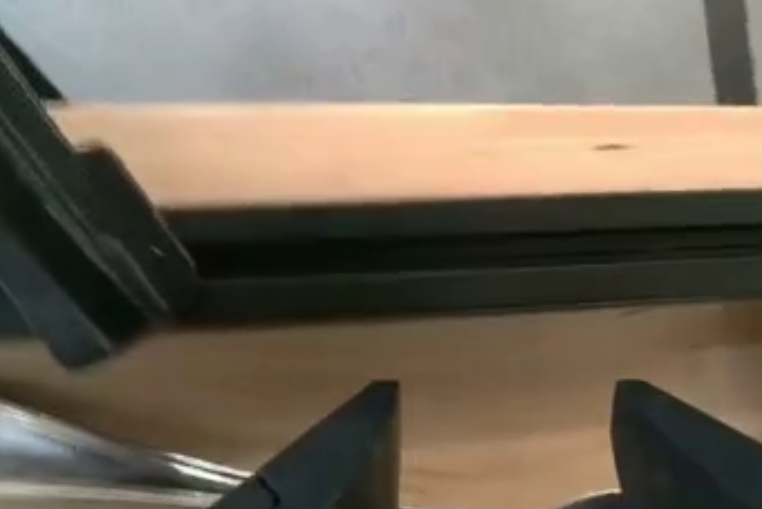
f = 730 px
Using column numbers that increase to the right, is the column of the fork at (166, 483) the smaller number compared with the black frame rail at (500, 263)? yes
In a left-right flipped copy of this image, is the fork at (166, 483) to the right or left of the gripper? right
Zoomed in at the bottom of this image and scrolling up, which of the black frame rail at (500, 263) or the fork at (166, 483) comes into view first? the fork
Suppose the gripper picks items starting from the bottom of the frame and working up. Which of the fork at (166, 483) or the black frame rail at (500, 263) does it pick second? the black frame rail
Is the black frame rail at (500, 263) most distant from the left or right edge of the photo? left
